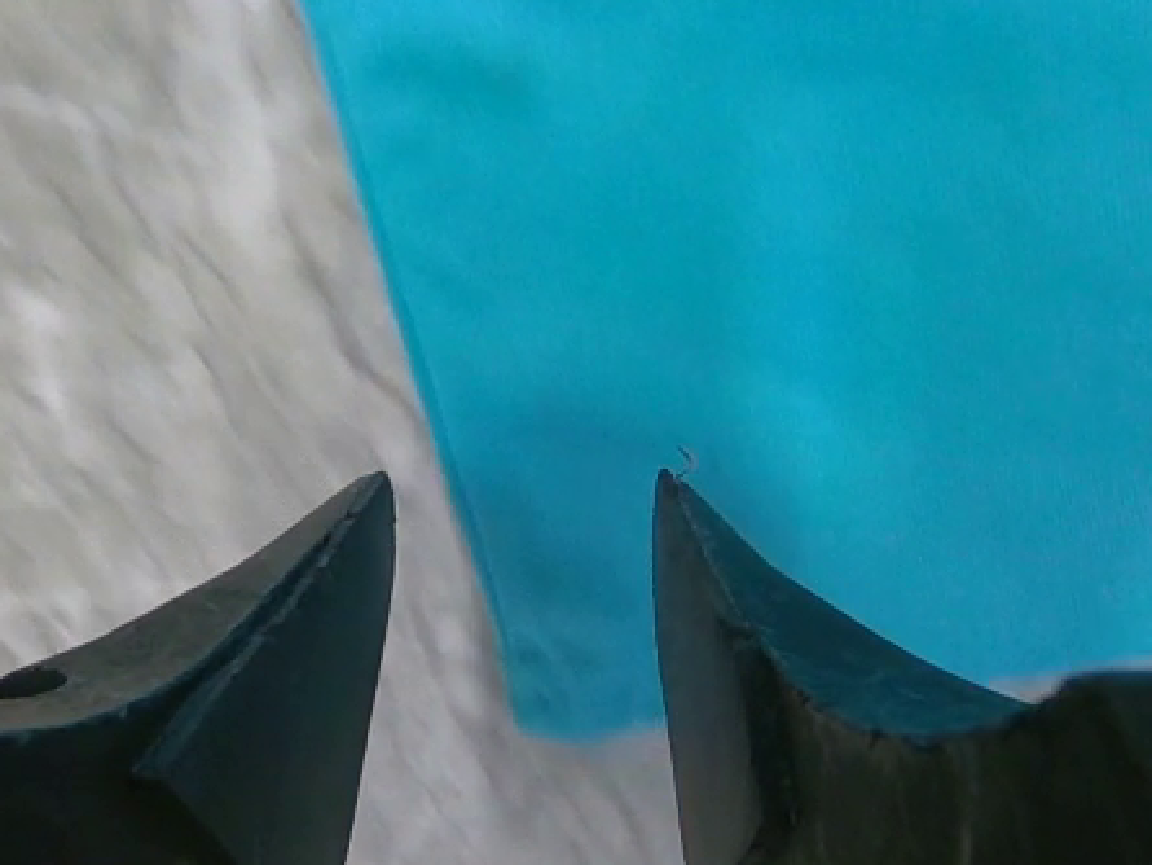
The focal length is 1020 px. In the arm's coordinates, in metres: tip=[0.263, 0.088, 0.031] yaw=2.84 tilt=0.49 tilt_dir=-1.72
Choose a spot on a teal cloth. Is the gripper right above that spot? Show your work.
Teal cloth: at (863, 133)
Where the gripper would land: (533, 436)
Error right in the image: about 0.048 m
Error up in the image: about 0.051 m
Image right, in the arm's axes = (cos(yaw), sin(yaw)) = (cos(2.84), sin(2.84)) = (-0.955, 0.297)
Image up, in the arm's axes = (-sin(yaw), cos(yaw)) = (-0.297, -0.955)
Move = error right * image right + error up * image up = 0.048 * (-0.955, 0.297) + 0.051 * (-0.297, -0.955) = (-0.061, -0.034) m
Goal = tip + move = (0.263, 0.088) + (-0.061, -0.034) = (0.202, 0.054) m
Distance to move = sqrt((-0.061)^2 + (-0.034)^2) = 0.070 m
Lined up (within 0.02 m)? 0.070 >= 0.02, so no
